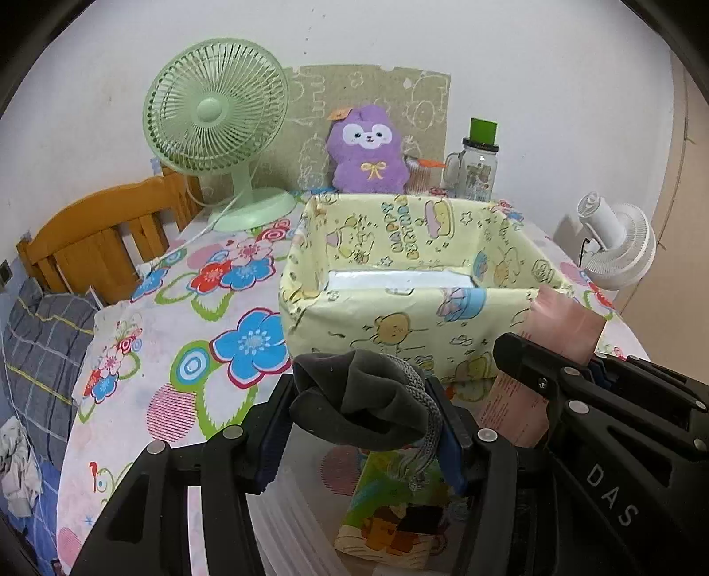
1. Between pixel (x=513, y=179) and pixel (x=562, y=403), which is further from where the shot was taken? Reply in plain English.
Looking at pixel (x=562, y=403) and pixel (x=513, y=179), the one further back is pixel (x=513, y=179).
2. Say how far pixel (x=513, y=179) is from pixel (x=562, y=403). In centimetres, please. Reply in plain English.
Pixel (x=562, y=403) lies at a distance from pixel (x=513, y=179) of about 71.8 cm.
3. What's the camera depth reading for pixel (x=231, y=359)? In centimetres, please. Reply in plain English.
Along the camera's viewing axis, pixel (x=231, y=359) is 22.8 cm out.
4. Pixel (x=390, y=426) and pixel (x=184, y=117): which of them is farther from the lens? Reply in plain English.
Measured from the camera, the farther of pixel (x=390, y=426) and pixel (x=184, y=117) is pixel (x=184, y=117).
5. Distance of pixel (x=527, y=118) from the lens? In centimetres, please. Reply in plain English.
Relative to the camera, pixel (x=527, y=118) sits at a depth of 45.3 cm.
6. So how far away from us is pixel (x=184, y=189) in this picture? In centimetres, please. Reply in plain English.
Pixel (x=184, y=189) is at a depth of 46.6 cm.
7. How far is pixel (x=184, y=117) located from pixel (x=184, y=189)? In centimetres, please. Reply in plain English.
The Euclidean distance from pixel (x=184, y=117) to pixel (x=184, y=189) measures 27.4 cm.
